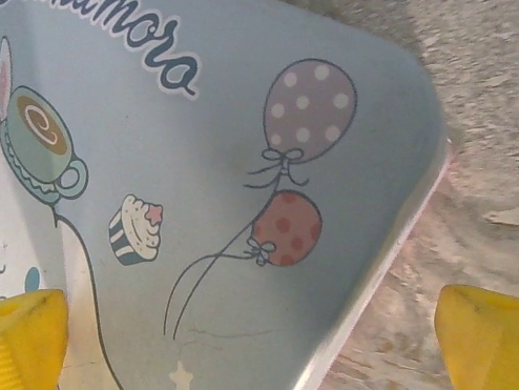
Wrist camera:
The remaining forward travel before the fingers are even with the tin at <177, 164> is 0.7 cm.
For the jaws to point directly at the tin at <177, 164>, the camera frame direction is up.
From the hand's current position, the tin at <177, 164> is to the left.
